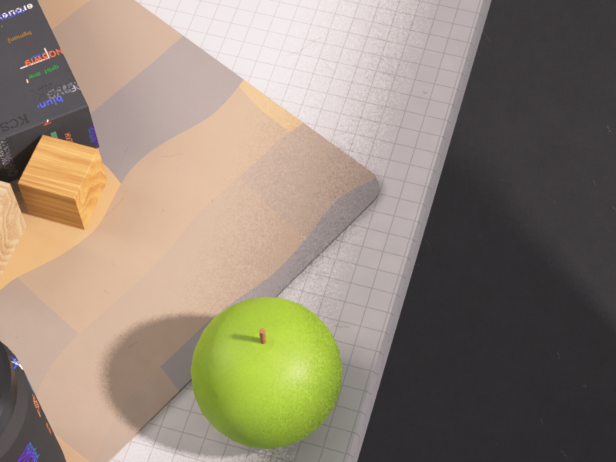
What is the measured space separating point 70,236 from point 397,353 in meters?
0.739

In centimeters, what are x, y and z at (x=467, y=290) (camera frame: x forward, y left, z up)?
(139.6, -16.5, -6.2)

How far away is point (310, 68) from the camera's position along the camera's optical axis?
0.715 meters

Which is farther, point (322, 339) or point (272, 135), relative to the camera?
point (272, 135)

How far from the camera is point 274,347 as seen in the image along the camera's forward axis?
0.564 meters

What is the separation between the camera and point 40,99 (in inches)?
25.96

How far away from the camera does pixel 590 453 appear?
1303mm

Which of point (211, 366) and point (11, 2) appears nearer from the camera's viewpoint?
point (211, 366)

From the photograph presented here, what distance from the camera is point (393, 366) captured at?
53.33 inches

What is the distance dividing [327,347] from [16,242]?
17.8 centimetres

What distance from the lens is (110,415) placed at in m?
0.613

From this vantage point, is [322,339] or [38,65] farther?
[38,65]

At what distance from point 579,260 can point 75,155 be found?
861 mm

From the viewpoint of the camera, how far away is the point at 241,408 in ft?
1.845

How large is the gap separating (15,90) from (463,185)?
85.8 cm

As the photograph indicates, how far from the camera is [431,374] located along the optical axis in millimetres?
1349

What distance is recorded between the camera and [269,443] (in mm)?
575

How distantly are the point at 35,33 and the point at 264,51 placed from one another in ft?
0.398

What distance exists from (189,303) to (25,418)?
144 millimetres

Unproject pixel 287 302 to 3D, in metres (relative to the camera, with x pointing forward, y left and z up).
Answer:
(0.586, 0.009, -0.031)

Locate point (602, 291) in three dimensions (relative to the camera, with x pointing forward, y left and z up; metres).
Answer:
(1.393, -0.304, -0.062)
